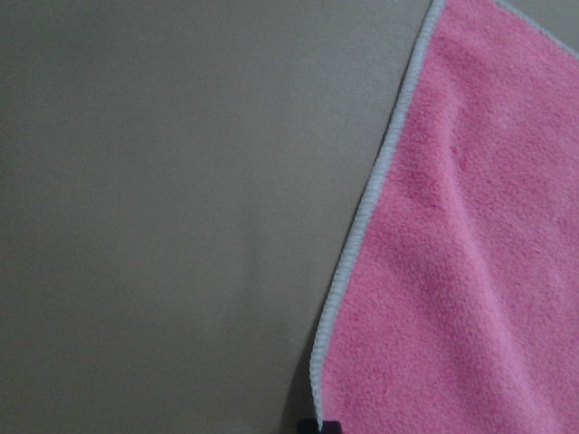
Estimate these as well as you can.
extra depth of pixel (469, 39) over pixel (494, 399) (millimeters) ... 32
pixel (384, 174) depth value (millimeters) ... 188
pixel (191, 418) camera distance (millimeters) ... 152
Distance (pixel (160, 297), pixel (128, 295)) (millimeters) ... 11
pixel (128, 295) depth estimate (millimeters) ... 152
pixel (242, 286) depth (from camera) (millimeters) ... 164
